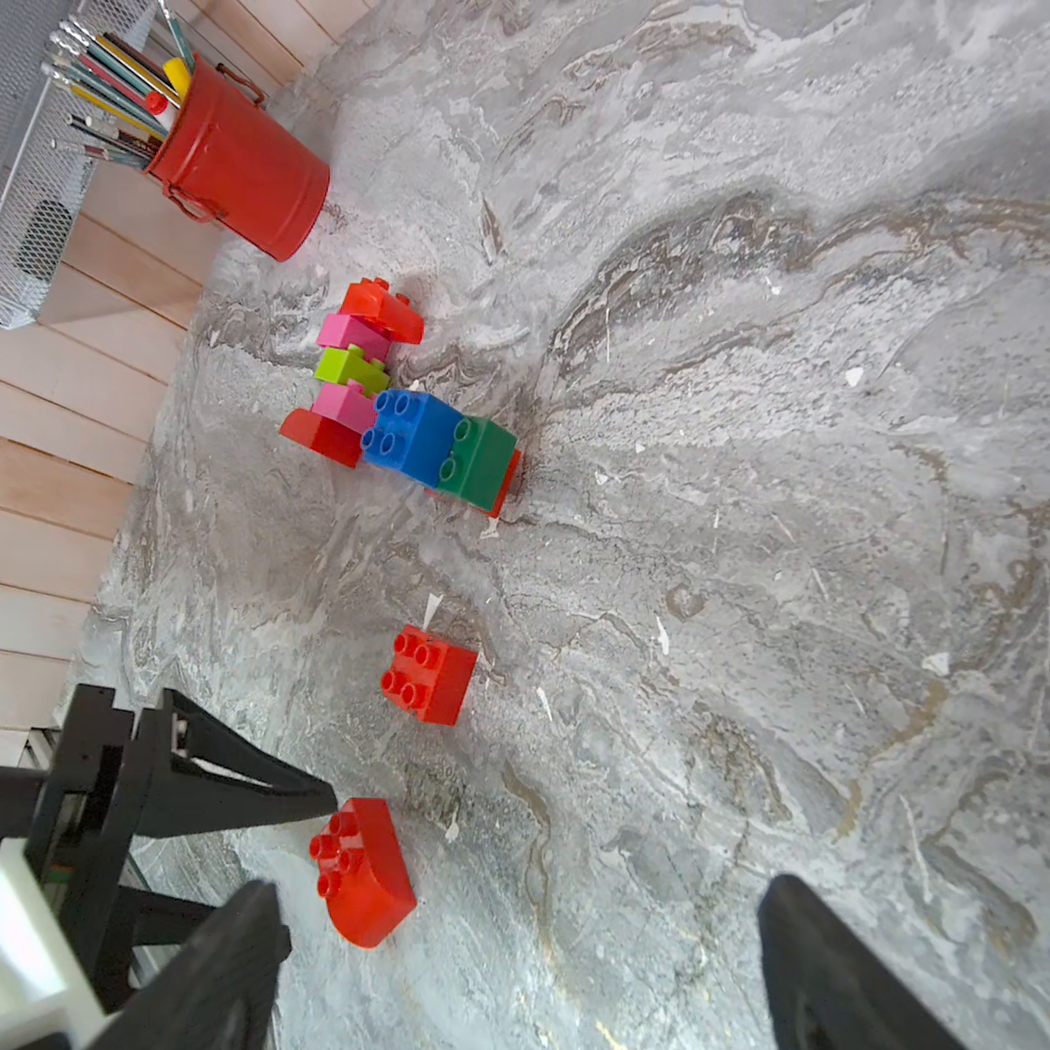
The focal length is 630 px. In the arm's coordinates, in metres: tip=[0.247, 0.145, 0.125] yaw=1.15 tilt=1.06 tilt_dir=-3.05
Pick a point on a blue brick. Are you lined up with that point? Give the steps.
Blue brick: at (406, 444)
Going straight down, the gripper lands at: (800, 884)
Offset right in the picture ~ -0.114 m
Offset up in the picture ~ 0.149 m
Picture right, in the arm's axes = (cos(yaw), sin(yaw)) = (cos(1.15), sin(1.15)) = (0.408, 0.913)
Picture up, in the arm's axes = (-sin(yaw), cos(yaw)) = (-0.913, 0.408)
Move = offset right * picture right + offset up * picture up = -0.114 * (0.408, 0.913) + 0.149 * (-0.913, 0.408) = (-0.183, -0.043) m
Goal = tip + move = (0.247, 0.145) + (-0.183, -0.043) = (0.064, 0.102) m
Distance to move = sqrt((-0.183)**2 + (-0.043)**2) = 0.188 m
Lined up (within 0.02 m)? 0.188 >= 0.02, so no
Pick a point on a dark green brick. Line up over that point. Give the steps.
Dark green brick: at (476, 467)
Going straight down, the gripper lands at: (800, 884)
Offset right in the picture ~ -0.096 m
Offset up in the picture ~ 0.142 m
Picture right, in the arm's axes = (cos(yaw), sin(yaw)) = (cos(1.15), sin(1.15)) = (0.408, 0.913)
Picture up, in the arm's axes = (-sin(yaw), cos(yaw)) = (-0.913, 0.408)
Move = offset right * picture right + offset up * picture up = -0.096 * (0.408, 0.913) + 0.142 * (-0.913, 0.408) = (-0.169, -0.030) m
Goal = tip + move = (0.247, 0.145) + (-0.169, -0.030) = (0.078, 0.115) m
Distance to move = sqrt((-0.169)**2 + (-0.030)**2) = 0.172 m
Lined up before the move (within 0.02 m)? 0.172 >= 0.02, so no
